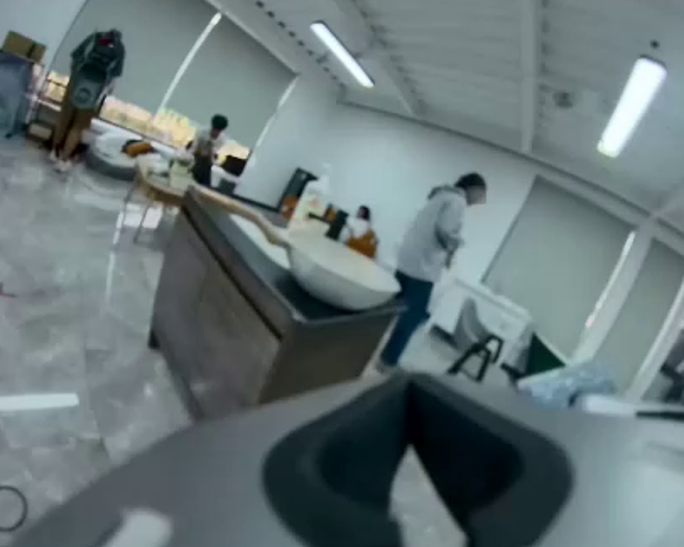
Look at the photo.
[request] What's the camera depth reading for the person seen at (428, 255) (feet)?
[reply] Along the camera's viewing axis, the person seen at (428, 255) is 5.3 ft out.
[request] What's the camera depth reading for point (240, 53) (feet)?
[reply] Along the camera's viewing axis, point (240, 53) is 9.8 ft out.
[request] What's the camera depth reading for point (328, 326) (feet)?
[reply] Along the camera's viewing axis, point (328, 326) is 1.7 ft out.
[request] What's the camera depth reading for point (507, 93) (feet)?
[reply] Along the camera's viewing axis, point (507, 93) is 6.3 ft out.
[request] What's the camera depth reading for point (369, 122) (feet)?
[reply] Along the camera's viewing axis, point (369, 122) is 13.1 ft out.
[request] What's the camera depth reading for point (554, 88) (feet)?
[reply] Along the camera's viewing axis, point (554, 88) is 4.7 ft out.
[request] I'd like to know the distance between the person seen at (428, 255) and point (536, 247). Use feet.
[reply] distance from the person seen at (428, 255) to point (536, 247) is roughly 6.9 ft
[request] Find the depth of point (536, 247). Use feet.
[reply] Point (536, 247) sits 8.4 ft from the camera.
